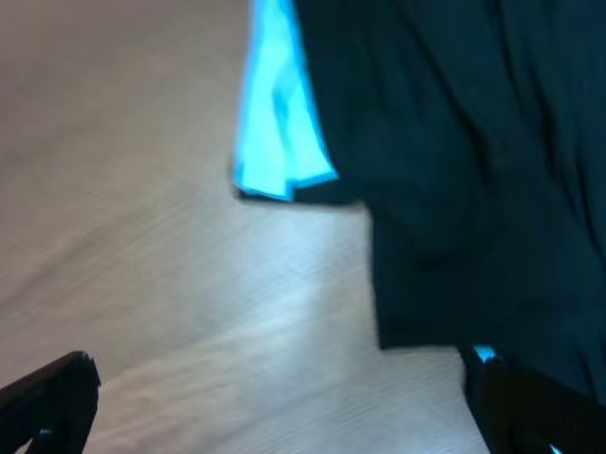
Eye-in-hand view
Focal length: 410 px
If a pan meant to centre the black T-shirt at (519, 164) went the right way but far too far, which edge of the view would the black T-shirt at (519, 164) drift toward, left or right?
left
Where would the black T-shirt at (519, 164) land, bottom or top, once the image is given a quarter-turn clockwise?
bottom
